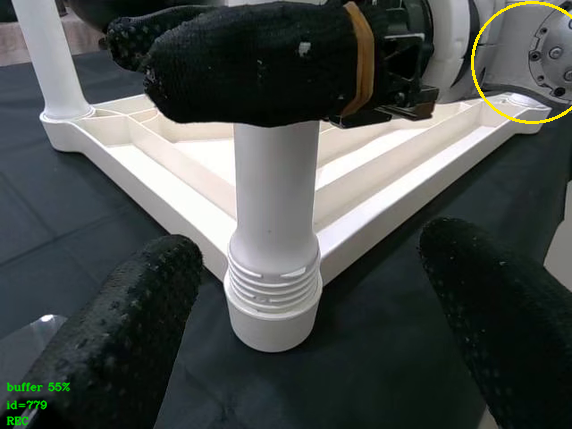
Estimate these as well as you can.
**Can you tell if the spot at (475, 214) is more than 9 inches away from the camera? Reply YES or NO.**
YES

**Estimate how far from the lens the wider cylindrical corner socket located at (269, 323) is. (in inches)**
approx. 7.1 inches

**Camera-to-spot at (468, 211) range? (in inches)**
approx. 12.1 inches

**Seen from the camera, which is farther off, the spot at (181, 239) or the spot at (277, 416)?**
the spot at (277, 416)

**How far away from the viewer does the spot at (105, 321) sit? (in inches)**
approx. 2.4 inches

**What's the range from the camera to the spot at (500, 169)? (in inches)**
approx. 14.7 inches

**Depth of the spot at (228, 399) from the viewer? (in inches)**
approx. 6.7 inches

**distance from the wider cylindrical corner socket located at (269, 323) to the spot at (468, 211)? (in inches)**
approx. 8.5 inches

